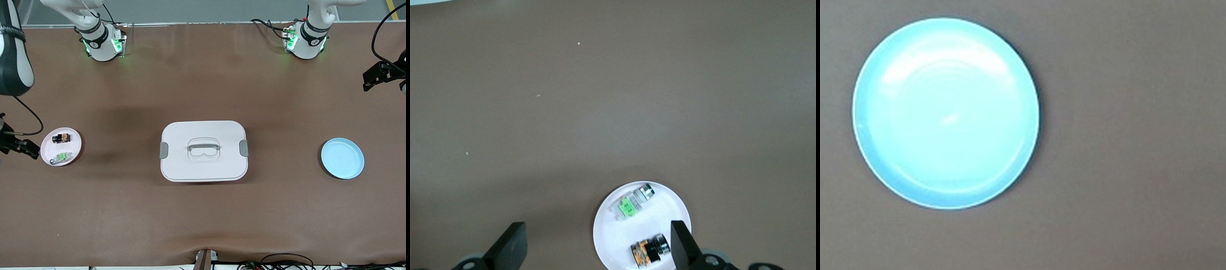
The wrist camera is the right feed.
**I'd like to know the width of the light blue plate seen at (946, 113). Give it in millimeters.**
187 millimeters

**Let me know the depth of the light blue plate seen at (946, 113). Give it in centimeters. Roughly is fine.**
61 centimeters

